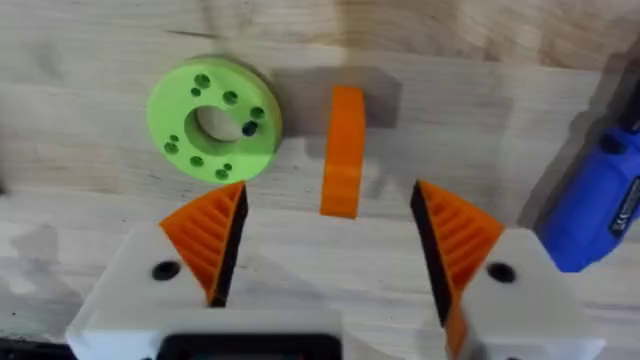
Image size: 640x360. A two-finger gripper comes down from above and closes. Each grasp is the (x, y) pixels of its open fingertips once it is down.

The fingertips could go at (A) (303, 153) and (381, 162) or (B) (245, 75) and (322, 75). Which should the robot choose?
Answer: A

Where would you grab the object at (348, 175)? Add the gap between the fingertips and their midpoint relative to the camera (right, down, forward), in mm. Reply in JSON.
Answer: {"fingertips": [[305, 151], [380, 159]], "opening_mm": 42, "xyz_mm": [10, -11, 206]}

